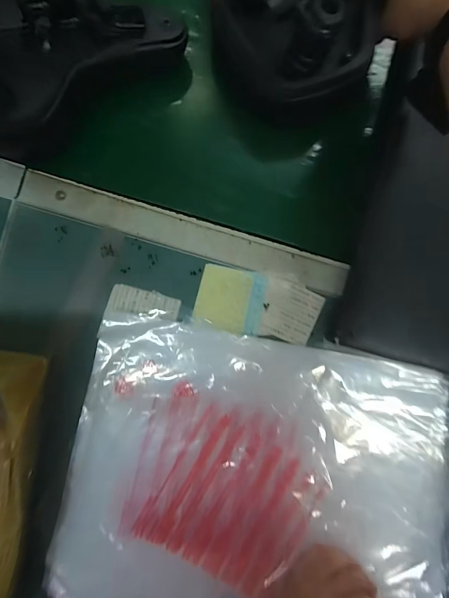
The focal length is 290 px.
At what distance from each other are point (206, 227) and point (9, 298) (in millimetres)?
238

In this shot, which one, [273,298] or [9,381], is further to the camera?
[273,298]

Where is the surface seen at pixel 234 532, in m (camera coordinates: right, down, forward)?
(0.011, 0.263, 0.327)

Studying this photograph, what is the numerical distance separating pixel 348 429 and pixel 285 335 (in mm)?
127

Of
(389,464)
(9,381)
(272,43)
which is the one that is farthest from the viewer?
(389,464)

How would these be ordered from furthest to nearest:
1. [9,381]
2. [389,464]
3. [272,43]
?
[389,464], [272,43], [9,381]

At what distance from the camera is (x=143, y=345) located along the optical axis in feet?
1.070

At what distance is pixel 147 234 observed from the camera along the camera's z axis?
336 mm

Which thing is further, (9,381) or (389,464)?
(389,464)

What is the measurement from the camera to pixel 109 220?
1.095ft

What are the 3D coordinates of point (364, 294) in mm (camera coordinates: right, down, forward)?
(162, -5, 337)

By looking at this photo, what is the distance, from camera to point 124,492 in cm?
32.7

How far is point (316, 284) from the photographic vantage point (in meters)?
0.345

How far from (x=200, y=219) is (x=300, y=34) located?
0.205 m

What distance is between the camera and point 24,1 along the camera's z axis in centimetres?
24.3

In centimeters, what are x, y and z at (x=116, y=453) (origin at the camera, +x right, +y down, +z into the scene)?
(-12.2, 17.4, 32.7)

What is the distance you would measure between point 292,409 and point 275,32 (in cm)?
40.0

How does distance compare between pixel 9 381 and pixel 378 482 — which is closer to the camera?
pixel 9 381

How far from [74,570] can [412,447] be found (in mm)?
406

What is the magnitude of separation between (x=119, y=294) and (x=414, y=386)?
1.172ft

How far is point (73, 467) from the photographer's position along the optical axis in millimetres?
321

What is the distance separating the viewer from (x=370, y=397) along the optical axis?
0.339 metres

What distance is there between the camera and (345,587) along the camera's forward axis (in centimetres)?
30.4
